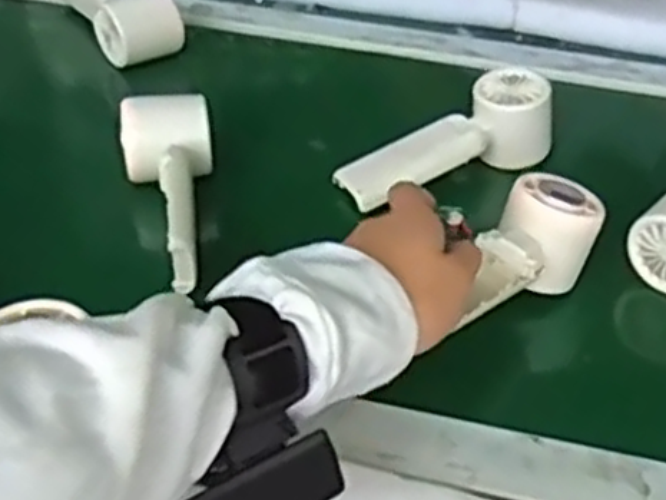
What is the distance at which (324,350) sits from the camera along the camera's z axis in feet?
1.249

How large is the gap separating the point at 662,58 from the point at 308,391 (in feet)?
1.813

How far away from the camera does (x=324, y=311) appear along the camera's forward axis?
1.245 ft

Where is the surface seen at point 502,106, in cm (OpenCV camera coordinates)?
(11.6, -9.9, 64.4)

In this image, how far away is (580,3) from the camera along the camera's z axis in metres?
0.837

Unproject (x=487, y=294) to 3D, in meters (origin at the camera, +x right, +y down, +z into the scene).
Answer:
(0.078, 0.023, 0.478)

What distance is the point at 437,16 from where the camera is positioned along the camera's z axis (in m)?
0.840

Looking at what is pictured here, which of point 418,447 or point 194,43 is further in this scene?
point 194,43

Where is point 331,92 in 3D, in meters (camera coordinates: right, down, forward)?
(-0.001, -0.166, 1.004)

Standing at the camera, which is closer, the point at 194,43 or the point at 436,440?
the point at 436,440

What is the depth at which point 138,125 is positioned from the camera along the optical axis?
2.081 feet

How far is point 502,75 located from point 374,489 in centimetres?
34.1

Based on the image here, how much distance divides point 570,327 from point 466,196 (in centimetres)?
27.8

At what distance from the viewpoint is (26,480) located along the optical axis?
0.291m

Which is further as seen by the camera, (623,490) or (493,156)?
(493,156)

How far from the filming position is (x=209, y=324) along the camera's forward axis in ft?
1.155

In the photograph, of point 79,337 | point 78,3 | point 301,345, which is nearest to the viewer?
point 79,337

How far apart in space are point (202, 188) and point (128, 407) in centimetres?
34.8

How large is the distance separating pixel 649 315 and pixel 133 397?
0.369 m

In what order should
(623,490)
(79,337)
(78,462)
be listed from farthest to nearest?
(623,490) > (79,337) > (78,462)

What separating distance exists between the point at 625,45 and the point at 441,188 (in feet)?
0.826

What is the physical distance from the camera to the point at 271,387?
366mm

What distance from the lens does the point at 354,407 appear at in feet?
1.575
